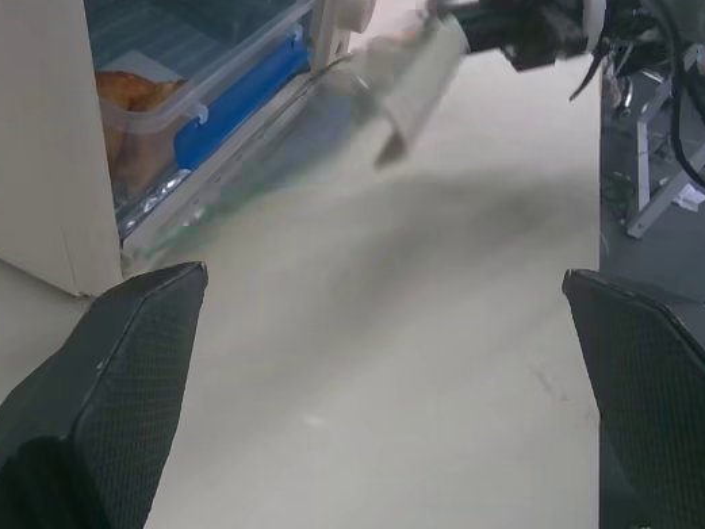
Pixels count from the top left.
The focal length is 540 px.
### Of point x=651, y=364 and point x=395, y=286, which lies nearer to the camera? Answer in a sentence.
Of the two, point x=651, y=364 and point x=395, y=286, the one nearest the camera is point x=651, y=364.

### please estimate depth for point x=187, y=359
Answer in inches. Answer in a sentence.
The distance from the camera to point x=187, y=359 comes out to 3.6 inches.

### Seen from the camera, which is farther off, point x=104, y=238 or point x=585, y=142? Answer in a sentence.
Given point x=104, y=238 and point x=585, y=142, the farther one from the lens is point x=585, y=142.

### depth from camera for point x=163, y=322
Answer in inches. Answer in a sentence.
In this image, the depth of point x=163, y=322 is roughly 3.1 inches.

### Distance of point x=73, y=299 from the lens, in inches? Answer in a sentence.
From where the picture was taken, point x=73, y=299 is about 10.3 inches away.

### What is the Euclidean distance between point x=104, y=238 and point x=163, y=322, in inches? Answer in a sentence.
Taking depth into account, point x=104, y=238 and point x=163, y=322 are 6.7 inches apart.

### Point x=651, y=364 is how far from point x=585, y=142, in inches? Answer in a sentence.
A straight line from point x=585, y=142 to point x=651, y=364 would be 16.5 inches long.

